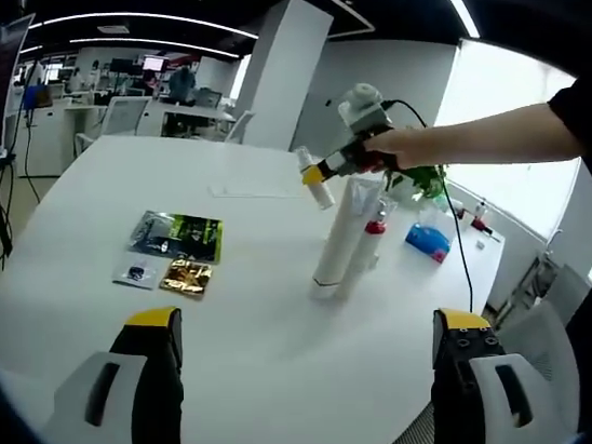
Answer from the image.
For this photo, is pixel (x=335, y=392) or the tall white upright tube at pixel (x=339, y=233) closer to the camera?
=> pixel (x=335, y=392)
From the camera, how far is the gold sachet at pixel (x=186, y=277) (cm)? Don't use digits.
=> twenty-nine centimetres
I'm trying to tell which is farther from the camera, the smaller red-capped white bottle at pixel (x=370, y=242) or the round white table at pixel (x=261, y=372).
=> the smaller red-capped white bottle
